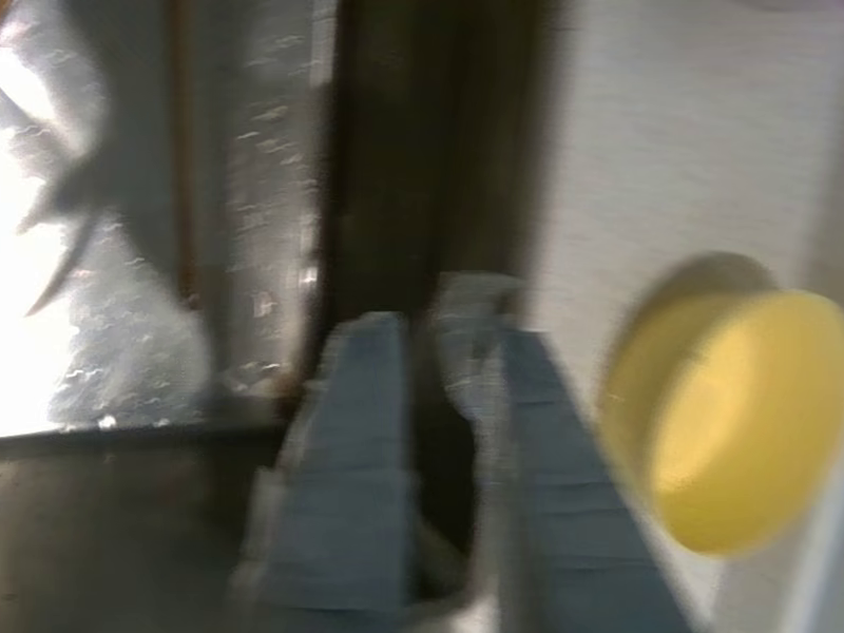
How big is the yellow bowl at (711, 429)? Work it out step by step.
Real size ≈ 12.5 cm
Opposite edges: (663, 530), (779, 288)
Apparent size = √((779 − 663)² + (530 − 288)²) = 268 px
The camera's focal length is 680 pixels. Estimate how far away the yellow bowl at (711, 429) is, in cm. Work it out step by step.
Depth = focal length × real size / apparent size = 680 × 12.5 / 268 = 31.7 cm
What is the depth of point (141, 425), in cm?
42.0
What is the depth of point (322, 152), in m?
0.432
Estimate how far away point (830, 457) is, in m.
0.308
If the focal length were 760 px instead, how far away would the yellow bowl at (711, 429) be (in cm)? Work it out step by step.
Depth = focal length × real size / apparent size = 760 × 12.5 / 268 = 35.4 cm
